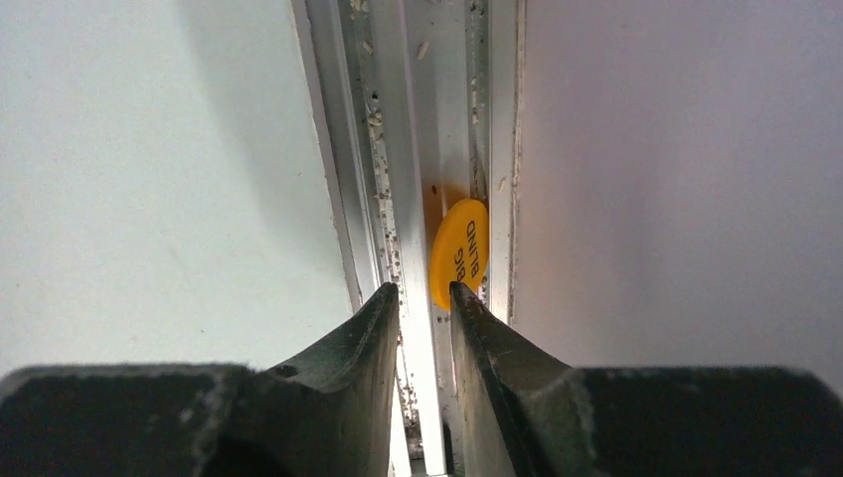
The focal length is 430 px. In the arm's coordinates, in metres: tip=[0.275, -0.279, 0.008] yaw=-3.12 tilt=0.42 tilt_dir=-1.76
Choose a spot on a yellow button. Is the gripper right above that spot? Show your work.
Yellow button: at (460, 243)
Going straight down, the gripper lands at: (419, 263)
Error right in the picture ≈ 0.018 m
Error up in the picture ≈ 0.004 m
Picture right, in the arm's axes = (cos(yaw), sin(yaw)) = (cos(-3.12), sin(-3.12)) = (-1.000, -0.022)
Picture up, in the arm's axes = (-sin(yaw), cos(yaw)) = (0.022, -1.000)
Move = error right × picture right + error up × picture up = 0.018 × (-1.000, -0.022) + 0.004 × (0.022, -1.000) = (-0.018, -0.004) m
Goal = tip + move = (0.275, -0.279) + (-0.018, -0.004) = (0.257, -0.283) m
Distance to move = √((-0.018)² + (-0.004)²) = 0.018 m
Lined up (within 0.02 m)? 0.018 < 0.02, so yes
